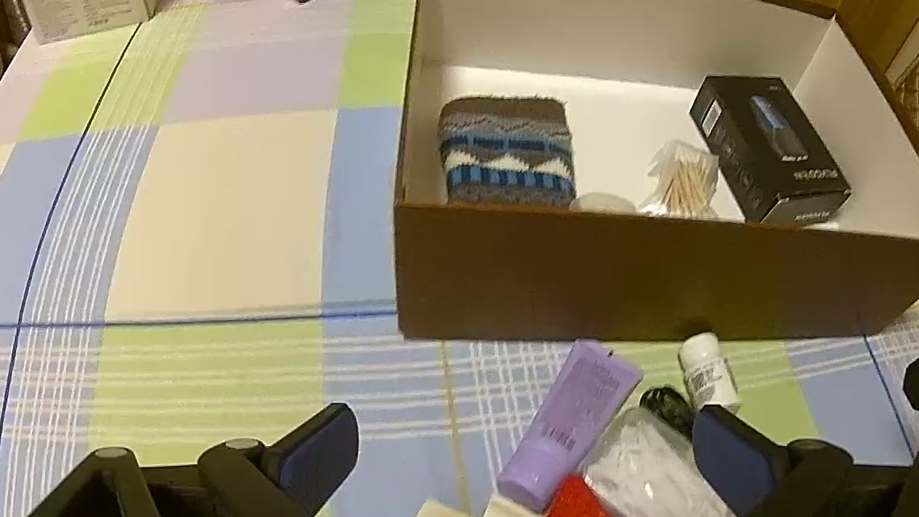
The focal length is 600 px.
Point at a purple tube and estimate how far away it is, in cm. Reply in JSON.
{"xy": [593, 382], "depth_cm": 32.9}
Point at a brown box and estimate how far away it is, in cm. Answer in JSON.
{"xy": [616, 39], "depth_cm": 45.3}
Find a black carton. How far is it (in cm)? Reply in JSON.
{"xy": [782, 178], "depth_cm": 39.8}
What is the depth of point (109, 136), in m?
0.378
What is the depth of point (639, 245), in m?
0.273
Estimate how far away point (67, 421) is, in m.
0.267
